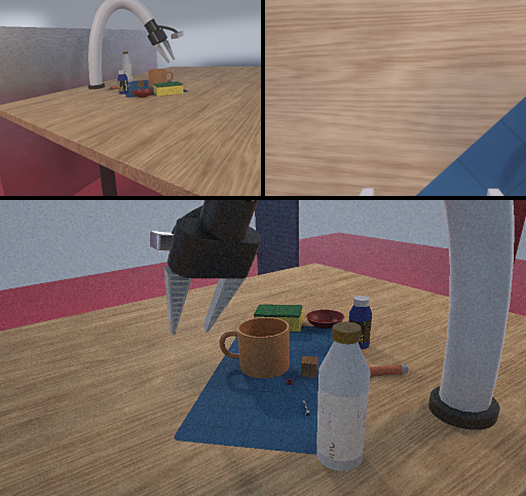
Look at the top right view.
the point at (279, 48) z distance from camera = 26.2 cm
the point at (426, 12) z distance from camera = 22.4 cm
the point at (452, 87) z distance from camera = 21.6 cm
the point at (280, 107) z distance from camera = 25.9 cm
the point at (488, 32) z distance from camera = 21.0 cm
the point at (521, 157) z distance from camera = 20.0 cm
